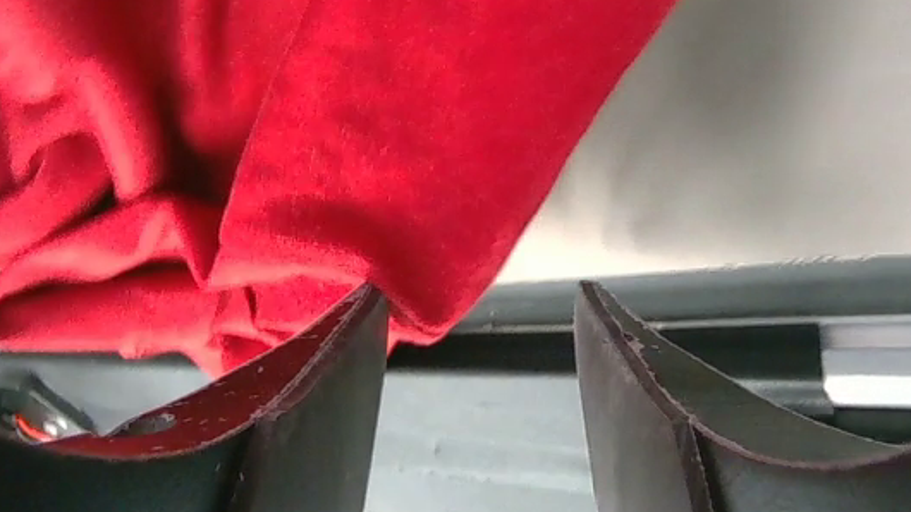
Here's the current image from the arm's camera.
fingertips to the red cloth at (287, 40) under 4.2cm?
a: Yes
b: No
b
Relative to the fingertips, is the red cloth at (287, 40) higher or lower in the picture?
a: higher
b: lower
a
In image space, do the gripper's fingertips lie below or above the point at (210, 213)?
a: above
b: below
b
